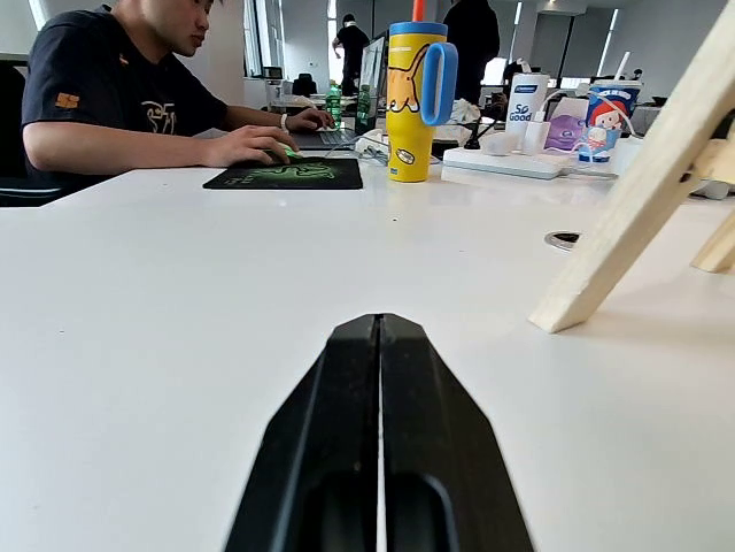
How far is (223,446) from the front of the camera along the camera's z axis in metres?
0.141

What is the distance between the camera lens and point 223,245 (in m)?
0.321

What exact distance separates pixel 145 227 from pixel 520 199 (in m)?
0.459

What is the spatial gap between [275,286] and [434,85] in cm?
40.2

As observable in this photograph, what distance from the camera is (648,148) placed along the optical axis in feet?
0.490

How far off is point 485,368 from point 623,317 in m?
0.112

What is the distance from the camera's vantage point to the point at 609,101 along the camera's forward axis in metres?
0.704

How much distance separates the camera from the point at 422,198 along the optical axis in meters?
0.482

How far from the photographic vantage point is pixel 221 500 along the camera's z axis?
123 mm

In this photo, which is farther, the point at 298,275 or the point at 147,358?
the point at 298,275

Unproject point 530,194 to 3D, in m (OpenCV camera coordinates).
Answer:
(0.224, -0.154, 0.504)

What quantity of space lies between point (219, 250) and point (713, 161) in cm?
32.4

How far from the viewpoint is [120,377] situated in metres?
0.173

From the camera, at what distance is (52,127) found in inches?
23.86

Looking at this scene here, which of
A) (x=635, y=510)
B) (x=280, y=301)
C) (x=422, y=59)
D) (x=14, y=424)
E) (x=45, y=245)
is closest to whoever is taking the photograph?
(x=635, y=510)

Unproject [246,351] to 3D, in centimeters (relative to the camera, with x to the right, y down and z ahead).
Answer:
(-7.1, 2.8, 19.3)

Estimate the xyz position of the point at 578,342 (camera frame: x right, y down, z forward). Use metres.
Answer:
(0.118, 0.024, 0.204)

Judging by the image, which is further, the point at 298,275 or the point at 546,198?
the point at 546,198

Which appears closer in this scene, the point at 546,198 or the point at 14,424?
the point at 14,424

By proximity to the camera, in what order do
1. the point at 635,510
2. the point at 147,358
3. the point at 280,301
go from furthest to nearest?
the point at 280,301, the point at 147,358, the point at 635,510

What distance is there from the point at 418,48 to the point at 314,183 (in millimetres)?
235

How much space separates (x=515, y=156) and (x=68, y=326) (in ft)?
2.254

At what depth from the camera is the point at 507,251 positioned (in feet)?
1.044
